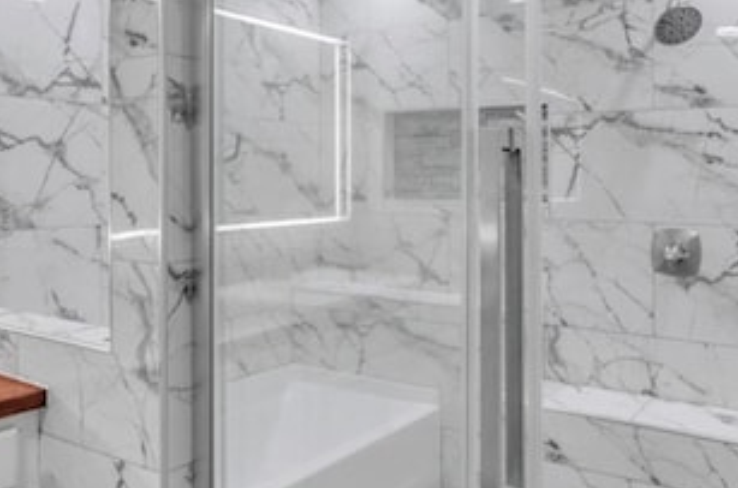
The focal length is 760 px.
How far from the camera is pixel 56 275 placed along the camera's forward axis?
268cm

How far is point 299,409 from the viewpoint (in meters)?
1.71

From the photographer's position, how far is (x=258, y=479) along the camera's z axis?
5.77ft

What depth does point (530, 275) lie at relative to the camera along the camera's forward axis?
55.9 inches

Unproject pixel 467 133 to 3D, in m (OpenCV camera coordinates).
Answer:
(0.18, -0.21, 1.41)

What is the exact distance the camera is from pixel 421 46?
1.44m

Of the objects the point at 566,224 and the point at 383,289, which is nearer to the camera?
the point at 383,289

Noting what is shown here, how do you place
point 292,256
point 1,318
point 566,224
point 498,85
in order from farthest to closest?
1. point 566,224
2. point 1,318
3. point 292,256
4. point 498,85

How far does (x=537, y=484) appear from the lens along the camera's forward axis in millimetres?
1455

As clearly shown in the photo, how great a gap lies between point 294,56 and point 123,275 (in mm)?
650

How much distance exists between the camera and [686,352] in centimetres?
284

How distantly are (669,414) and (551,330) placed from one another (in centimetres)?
57

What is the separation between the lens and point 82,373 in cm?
184

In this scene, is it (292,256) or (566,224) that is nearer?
(292,256)

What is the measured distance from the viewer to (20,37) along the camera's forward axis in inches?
98.7

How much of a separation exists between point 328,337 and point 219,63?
0.67 meters

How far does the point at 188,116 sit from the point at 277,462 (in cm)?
82

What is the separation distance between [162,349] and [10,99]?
50.9 inches

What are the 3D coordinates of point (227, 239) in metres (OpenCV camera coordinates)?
(-0.33, -0.01, 1.73)

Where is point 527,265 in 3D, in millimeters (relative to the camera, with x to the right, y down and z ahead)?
(294, 38, 1419)

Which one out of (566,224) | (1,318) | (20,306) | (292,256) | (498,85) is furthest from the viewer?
(566,224)

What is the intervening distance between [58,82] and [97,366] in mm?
1294

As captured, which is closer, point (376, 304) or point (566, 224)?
point (376, 304)
